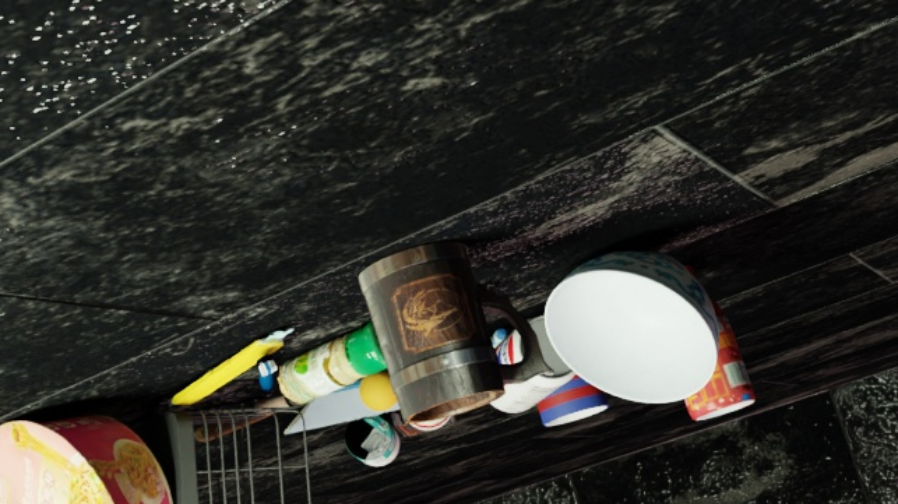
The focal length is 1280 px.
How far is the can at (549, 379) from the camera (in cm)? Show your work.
Edges: (490, 404), (558, 354)
Real size ≈ 8.2 cm
Size in the image = √((558 − 490)² + (404 − 354)²) = 84 px
Depth = focal length × real size ÷ size in the image = 1280 × 8.2 ÷ 84 = 125.0 cm
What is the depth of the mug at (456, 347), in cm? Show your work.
Edges: (426, 243), (484, 406)
Real size ≈ 12.1 cm
Size in the image = √((484 − 426)² + (406 − 243)²) = 173 px
Depth = focal length × real size ÷ size in the image = 1280 × 12.1 ÷ 173 = 89.5 cm
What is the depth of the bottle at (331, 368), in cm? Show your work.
Edges: (279, 390), (379, 345)
Real size ≈ 9.1 cm
Size in the image = √((379 − 279)² + (390 − 345)²) = 110 px
Depth = focal length × real size ÷ size in the image = 1280 × 9.1 ÷ 110 = 105.9 cm
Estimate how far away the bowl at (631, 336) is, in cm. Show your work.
Edges: (544, 327), (717, 327)
Real size ≈ 14.3 cm
Size in the image = 717 − 544 = 173 px
Depth = focal length × real size ÷ size in the image = 1280 × 14.3 ÷ 173 = 105.8 cm
